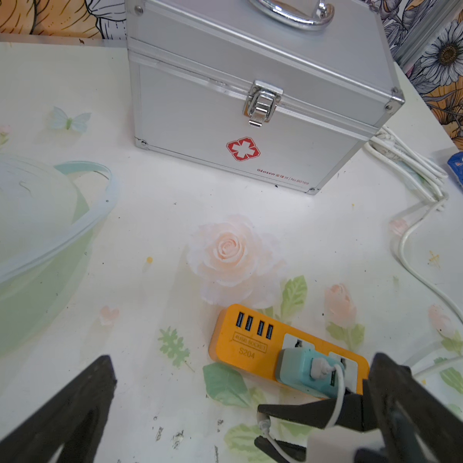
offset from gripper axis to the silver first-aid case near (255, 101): right 10 mm; up 74 mm
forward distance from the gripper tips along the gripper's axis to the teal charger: 74 mm
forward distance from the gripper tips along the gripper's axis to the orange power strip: 109 mm
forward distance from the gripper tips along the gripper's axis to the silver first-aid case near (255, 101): 208 mm
